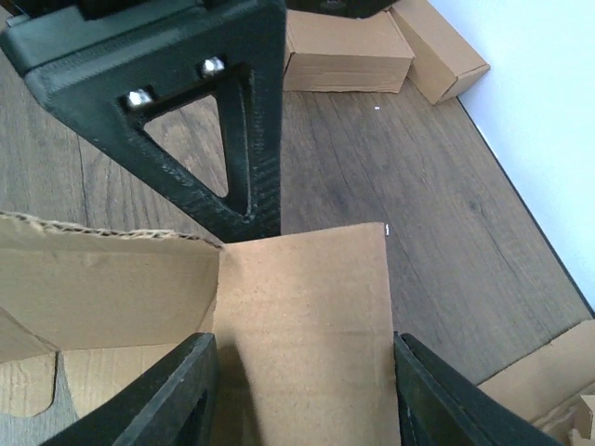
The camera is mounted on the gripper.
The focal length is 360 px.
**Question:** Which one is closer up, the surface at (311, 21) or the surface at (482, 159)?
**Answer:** The surface at (311, 21)

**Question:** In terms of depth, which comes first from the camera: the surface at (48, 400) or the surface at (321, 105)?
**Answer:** The surface at (48, 400)

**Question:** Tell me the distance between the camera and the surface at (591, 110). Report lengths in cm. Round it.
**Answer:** 43 cm

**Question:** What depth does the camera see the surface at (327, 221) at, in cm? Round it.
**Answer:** 38 cm

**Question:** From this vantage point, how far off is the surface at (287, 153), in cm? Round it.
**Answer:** 40 cm

